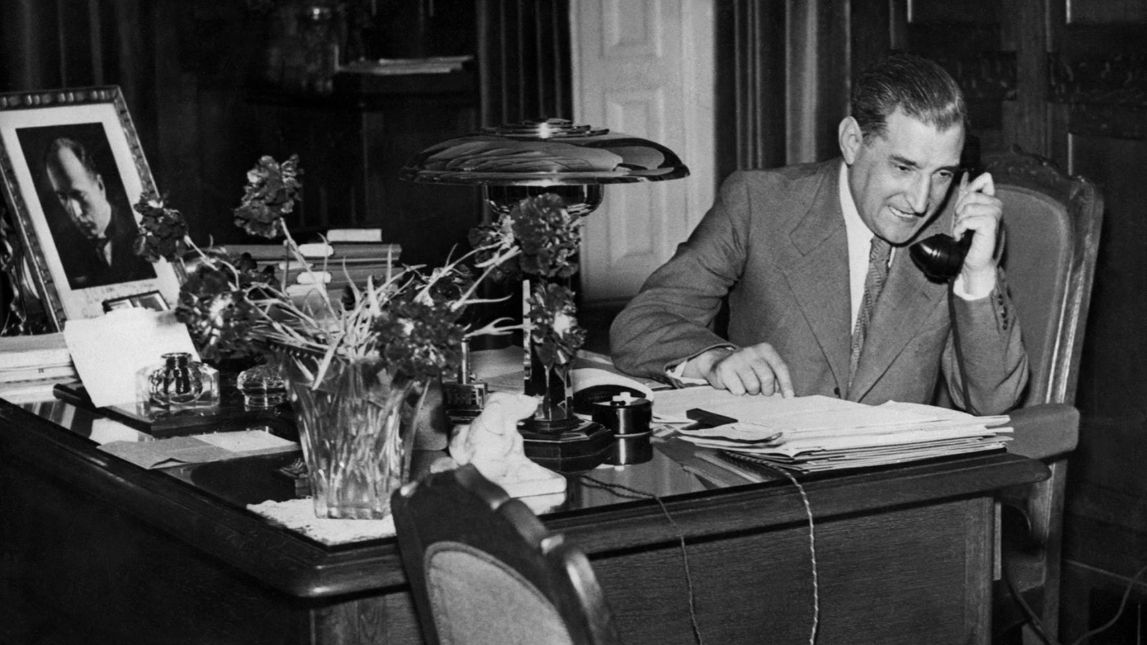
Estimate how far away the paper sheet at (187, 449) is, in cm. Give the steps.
Edges: (115, 456), (294, 441)
Physical span across the view ≈ 25.7 cm
Span in pixels = sqrt((294 - 115)^2 + (456 - 441)^2) = 180 px
Focal length ≈ 1420 px
Distance from the camera = focal length * physical span / span in pixels = 1420 * 25.7 / 180 = 202.7 cm
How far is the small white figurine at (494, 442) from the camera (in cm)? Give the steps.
Edges: (512, 392), (489, 479)
Physical span across the view ≈ 11.2 cm
Span in pixels = sqrt((512 - 489)^2 + (479 - 392)^2) = 90 px
Distance from the camera = focal length * physical span / span in pixels = 1420 * 11.2 / 90 = 176.7 cm
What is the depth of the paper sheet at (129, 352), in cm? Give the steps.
Edges: (77, 374), (185, 326)
Physical span across the view ≈ 20.4 cm
Span in pixels = sqrt((185 - 77)^2 + (374 - 326)^2) = 118 px
Distance from the camera = focal length * physical span / span in pixels = 1420 * 20.4 / 118 = 245.5 cm
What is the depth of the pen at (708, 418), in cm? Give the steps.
Edges: (689, 426), (737, 422)
Physical span across the view ≈ 7.2 cm
Span in pixels = sqrt((737 - 689)^2 + (426 - 422)^2) = 48 px
Distance from the camera = focal length * physical span / span in pixels = 1420 * 7.2 / 48 = 213.0 cm
